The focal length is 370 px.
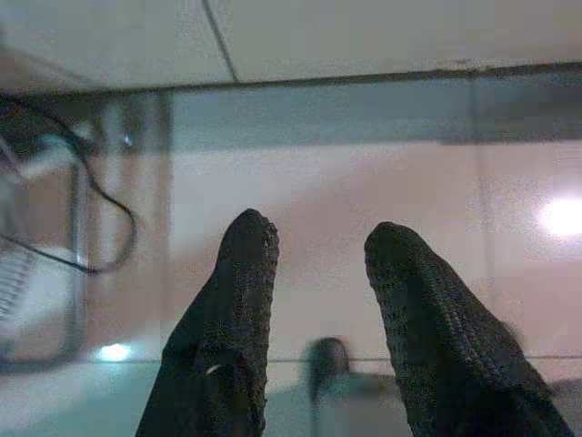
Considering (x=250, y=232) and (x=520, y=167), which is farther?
(x=520, y=167)

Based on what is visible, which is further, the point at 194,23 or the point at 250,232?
the point at 194,23

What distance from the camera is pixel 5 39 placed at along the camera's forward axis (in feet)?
1.625

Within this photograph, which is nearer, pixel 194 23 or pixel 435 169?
pixel 194 23

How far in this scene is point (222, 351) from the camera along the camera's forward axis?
0.202 ft

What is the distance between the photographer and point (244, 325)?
0.216 feet

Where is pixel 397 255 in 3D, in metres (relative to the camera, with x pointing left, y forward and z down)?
(-0.024, 0.083, 0.008)

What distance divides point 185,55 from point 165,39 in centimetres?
4.5

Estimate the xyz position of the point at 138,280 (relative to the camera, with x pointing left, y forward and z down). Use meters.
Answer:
(0.263, 0.621, 0.102)

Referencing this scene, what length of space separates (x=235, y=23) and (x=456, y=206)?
44.6cm

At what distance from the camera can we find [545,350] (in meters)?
0.578

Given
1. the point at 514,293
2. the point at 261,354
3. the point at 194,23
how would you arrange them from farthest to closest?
the point at 514,293 > the point at 194,23 > the point at 261,354

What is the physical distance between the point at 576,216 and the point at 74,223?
0.855 m

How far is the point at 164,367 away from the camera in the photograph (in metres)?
0.063

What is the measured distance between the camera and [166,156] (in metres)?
0.652

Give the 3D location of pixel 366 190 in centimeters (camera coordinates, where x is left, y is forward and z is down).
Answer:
(-12.6, 62.8, -5.2)

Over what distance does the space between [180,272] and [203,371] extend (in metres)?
0.592

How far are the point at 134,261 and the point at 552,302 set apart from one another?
69.8 centimetres

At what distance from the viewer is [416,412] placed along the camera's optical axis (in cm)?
7.2

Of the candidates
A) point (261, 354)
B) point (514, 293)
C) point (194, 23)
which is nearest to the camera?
point (261, 354)

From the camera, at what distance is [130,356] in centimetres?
60.5

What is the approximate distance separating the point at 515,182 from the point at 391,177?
0.682ft

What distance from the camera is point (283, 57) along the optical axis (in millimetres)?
553
